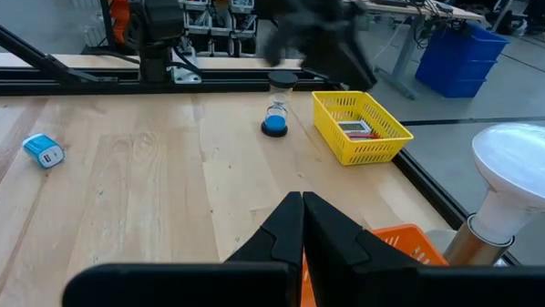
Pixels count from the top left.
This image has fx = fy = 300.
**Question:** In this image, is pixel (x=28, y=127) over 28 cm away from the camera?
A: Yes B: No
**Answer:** A: Yes

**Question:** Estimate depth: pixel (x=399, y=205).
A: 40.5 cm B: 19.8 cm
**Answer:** A: 40.5 cm

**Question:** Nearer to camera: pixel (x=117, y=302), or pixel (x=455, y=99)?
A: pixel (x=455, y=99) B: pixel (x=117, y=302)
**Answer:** B: pixel (x=117, y=302)

